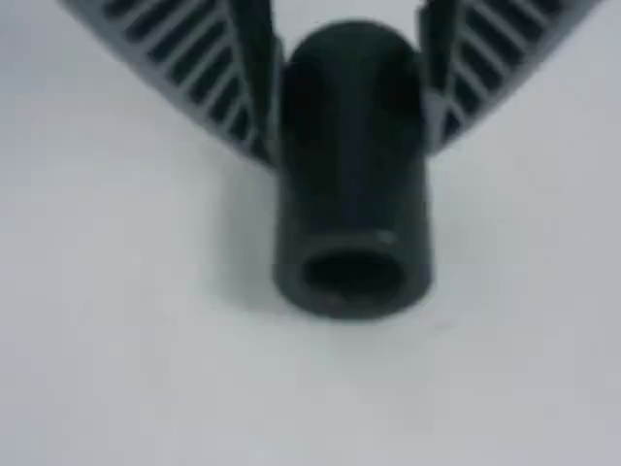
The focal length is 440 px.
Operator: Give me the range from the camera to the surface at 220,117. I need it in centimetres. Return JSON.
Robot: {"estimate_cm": 9.1}
